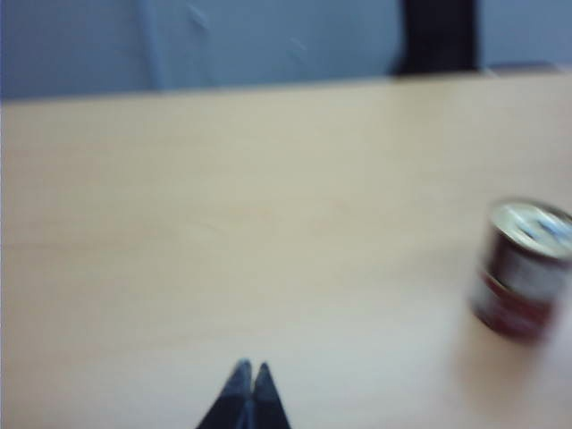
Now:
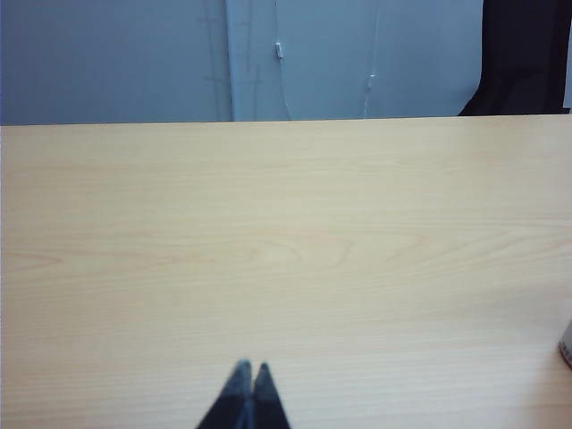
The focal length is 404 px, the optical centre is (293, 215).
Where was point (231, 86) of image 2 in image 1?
[151, 58]
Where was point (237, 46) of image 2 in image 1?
[153, 14]
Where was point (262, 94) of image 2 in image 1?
[186, 66]
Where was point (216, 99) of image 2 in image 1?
[136, 73]
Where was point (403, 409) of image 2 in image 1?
[325, 381]
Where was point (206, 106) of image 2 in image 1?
[126, 81]
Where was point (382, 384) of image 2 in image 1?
[305, 359]
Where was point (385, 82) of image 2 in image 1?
[313, 50]
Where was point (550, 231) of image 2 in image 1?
[464, 190]
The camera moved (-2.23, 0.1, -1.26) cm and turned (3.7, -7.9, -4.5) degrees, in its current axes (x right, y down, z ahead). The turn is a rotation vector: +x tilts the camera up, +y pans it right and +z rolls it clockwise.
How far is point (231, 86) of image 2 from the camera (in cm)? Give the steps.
Match in image 1: (151, 58)
Lens distortion: small
Without the rotation = (151, 58) rotated by (-3.7, 7.9, 4.5) degrees = (224, 84)
Disparity in x = 224 − 231 = -7 px, too small to triangulate
Depth ≈ 184.7 cm
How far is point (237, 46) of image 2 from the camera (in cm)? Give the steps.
Match in image 1: (153, 14)
Lens distortion: small
Without the rotation = (153, 14) rotated by (-3.7, 7.9, 4.5) degrees = (230, 44)
Disparity in x = 230 − 237 = -7 px, too small to triangulate
Depth ≈ 176.1 cm
